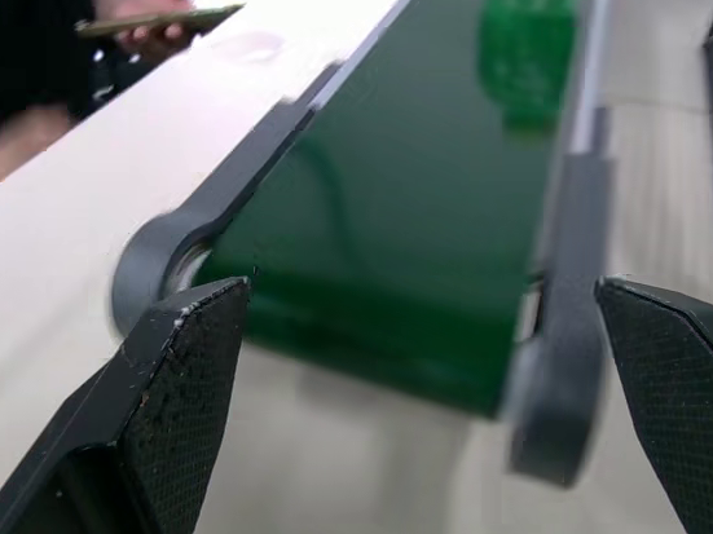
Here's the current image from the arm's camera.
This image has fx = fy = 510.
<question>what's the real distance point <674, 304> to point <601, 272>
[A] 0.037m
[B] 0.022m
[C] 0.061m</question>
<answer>[A]</answer>
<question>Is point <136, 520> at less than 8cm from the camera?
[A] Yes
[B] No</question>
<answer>[A]</answer>
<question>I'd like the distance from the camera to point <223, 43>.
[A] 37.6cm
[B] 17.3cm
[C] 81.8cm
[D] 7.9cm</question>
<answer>[A]</answer>
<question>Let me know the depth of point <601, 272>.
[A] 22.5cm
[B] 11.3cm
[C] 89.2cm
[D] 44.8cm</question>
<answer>[B]</answer>
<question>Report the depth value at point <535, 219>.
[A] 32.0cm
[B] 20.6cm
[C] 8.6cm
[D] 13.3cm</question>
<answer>[D]</answer>
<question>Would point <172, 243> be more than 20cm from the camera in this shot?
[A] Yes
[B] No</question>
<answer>[B]</answer>
